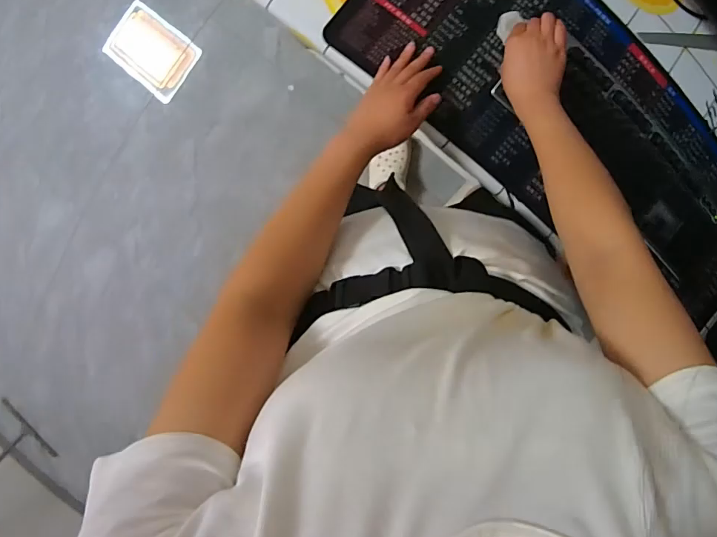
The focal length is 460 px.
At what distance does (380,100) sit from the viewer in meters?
0.46

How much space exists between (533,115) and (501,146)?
0.12 m

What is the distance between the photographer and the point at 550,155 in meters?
0.38

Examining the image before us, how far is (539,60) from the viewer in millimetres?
414

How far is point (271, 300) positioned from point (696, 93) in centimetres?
62.2

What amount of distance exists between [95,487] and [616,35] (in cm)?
71.3

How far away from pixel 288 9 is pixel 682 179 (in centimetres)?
57.9

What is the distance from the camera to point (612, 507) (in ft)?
0.54

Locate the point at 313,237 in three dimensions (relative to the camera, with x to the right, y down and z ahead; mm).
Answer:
(-37, -25, 372)

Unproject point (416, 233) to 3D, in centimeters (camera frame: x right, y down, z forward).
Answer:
(4.9, -2.9, 38.7)

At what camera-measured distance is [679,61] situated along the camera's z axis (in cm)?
47.7

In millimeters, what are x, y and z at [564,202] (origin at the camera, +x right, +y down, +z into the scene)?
(167, -50, 342)

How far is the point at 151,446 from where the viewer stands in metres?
0.23

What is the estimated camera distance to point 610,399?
206 millimetres

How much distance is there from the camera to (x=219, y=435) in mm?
262

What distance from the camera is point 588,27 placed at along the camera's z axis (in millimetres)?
478
